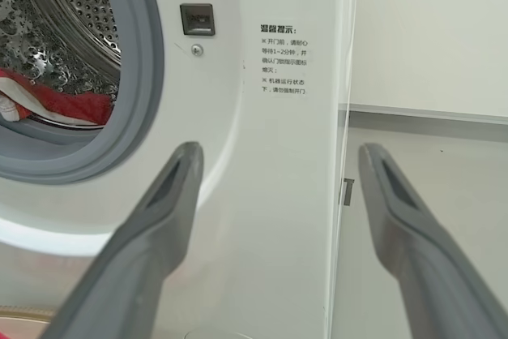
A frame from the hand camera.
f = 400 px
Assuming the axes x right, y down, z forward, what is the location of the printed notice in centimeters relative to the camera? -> 1.3, -5.8, 24.3
